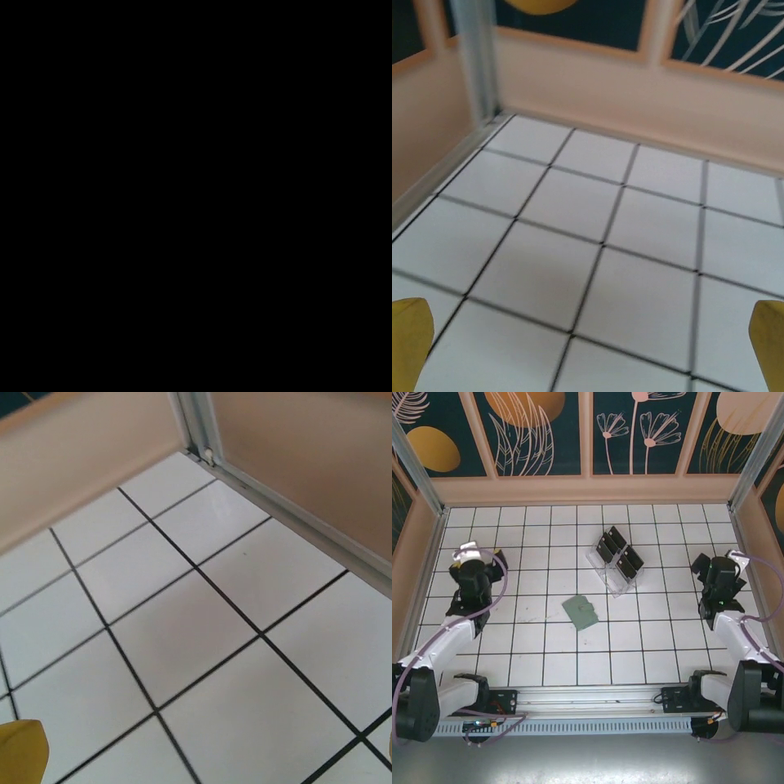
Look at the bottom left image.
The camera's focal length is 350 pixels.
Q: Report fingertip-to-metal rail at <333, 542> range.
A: Roughly 28.5 cm
